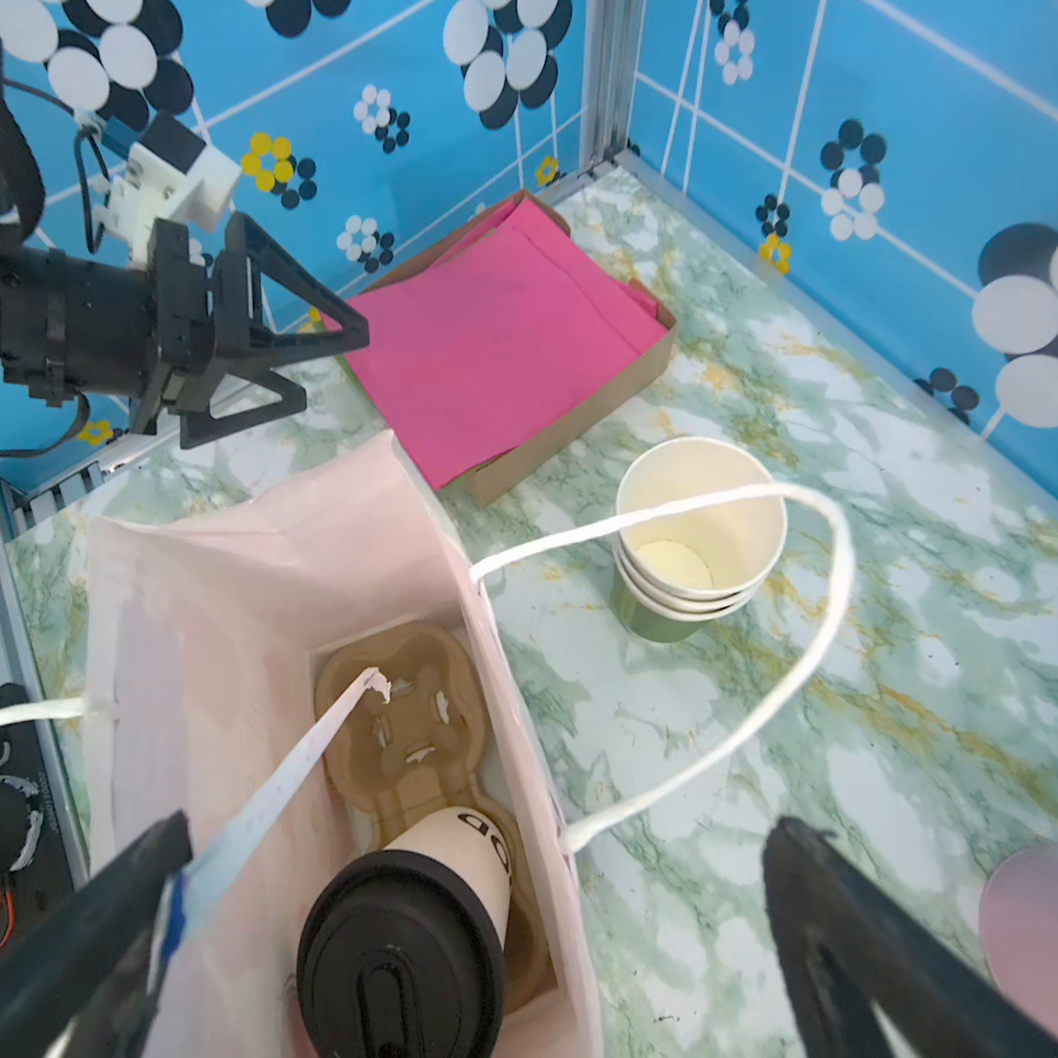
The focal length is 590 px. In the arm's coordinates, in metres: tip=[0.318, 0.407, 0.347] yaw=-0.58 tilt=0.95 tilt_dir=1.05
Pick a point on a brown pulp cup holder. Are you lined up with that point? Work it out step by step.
Brown pulp cup holder: at (405, 755)
Going straight down, the gripper lands at: (492, 855)
Offset right in the image ≈ -0.061 m
Offset up in the image ≈ 0.057 m
Image right, in the arm's axes = (cos(yaw), sin(yaw)) = (cos(-0.58), sin(-0.58)) = (0.836, -0.548)
Image up, in the arm's axes = (-sin(yaw), cos(yaw)) = (0.548, 0.836)
Move = offset right × image right + offset up × image up = -0.061 × (0.836, -0.548) + 0.057 × (0.548, 0.836) = (-0.020, 0.081) m
New position = tip + move = (0.318, 0.407) + (-0.020, 0.081) = (0.298, 0.488) m
Distance to move = √((-0.020)² + 0.081²) = 0.083 m
Lined up (within 0.02 m)? 0.083 ≥ 0.02, so no
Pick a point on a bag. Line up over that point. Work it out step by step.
Bag: at (228, 597)
Going straight down, the gripper lands at: (492, 855)
Offset right in the image ≈ -0.123 m
Offset up in the image ≈ 0.101 m
Image right, in the arm's axes = (cos(yaw), sin(yaw)) = (cos(-0.58), sin(-0.58)) = (0.836, -0.548)
Image up, in the arm's axes = (-sin(yaw), cos(yaw)) = (0.548, 0.836)
Move = offset right × image right + offset up × image up = -0.123 × (0.836, -0.548) + 0.101 × (0.548, 0.836) = (-0.047, 0.152) m
New position = tip + move = (0.318, 0.407) + (-0.047, 0.152) = (0.271, 0.559) m
Distance to move = √((-0.047)² + 0.152²) = 0.159 m
Lined up already (within 0.02 m)? 0.159 ≥ 0.02, so no
